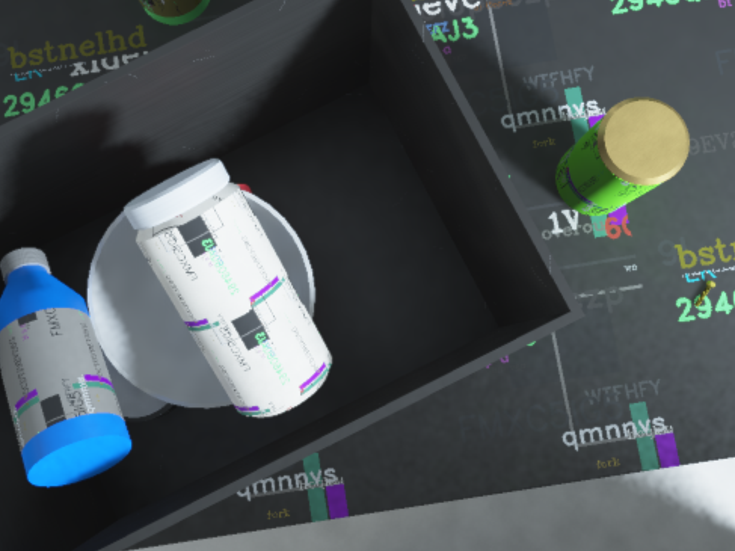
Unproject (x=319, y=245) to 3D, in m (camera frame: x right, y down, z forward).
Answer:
(-0.043, -0.027, 0.648)

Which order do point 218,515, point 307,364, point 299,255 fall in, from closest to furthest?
point 307,364, point 299,255, point 218,515

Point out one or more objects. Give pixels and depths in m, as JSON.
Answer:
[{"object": "jar", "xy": [230, 289], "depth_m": 0.403}, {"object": "bottle", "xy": [55, 376], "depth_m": 0.423}, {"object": "can", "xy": [622, 156], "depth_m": 0.537}]

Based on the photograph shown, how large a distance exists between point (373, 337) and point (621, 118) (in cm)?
26.4

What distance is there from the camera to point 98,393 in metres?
0.431

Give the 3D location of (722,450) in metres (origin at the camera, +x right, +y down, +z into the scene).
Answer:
(0.299, 0.148, 0.635)

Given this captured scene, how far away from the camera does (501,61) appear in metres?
0.672

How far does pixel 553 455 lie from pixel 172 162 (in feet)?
1.338

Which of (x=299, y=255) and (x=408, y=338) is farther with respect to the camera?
(x=408, y=338)

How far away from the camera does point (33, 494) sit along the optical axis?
0.503m

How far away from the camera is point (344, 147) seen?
658 mm

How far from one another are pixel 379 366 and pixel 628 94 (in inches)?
13.01

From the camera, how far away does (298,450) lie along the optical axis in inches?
16.34

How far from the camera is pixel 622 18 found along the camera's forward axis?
0.677m

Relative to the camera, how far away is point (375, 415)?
0.418 m

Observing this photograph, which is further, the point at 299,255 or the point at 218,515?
the point at 218,515

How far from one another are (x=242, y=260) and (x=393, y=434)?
286 mm

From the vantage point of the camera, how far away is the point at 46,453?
0.402m
